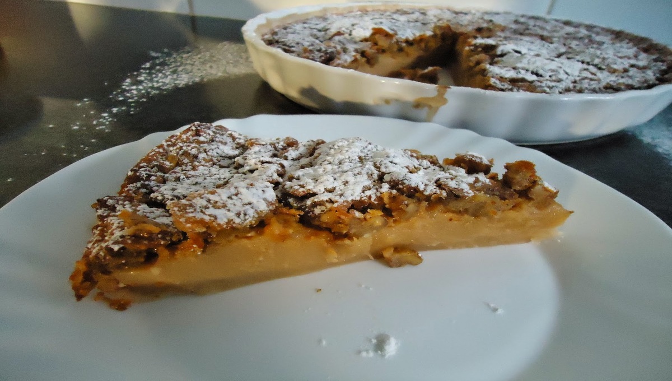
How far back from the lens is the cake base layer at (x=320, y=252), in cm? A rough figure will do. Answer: Approximately 13 centimetres.
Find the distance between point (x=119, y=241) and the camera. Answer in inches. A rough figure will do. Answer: Approximately 4 inches.
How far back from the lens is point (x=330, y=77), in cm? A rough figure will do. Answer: Approximately 18 centimetres.
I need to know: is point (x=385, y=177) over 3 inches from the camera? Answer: Yes.
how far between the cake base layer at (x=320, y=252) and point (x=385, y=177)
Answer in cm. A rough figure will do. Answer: Approximately 3 centimetres.
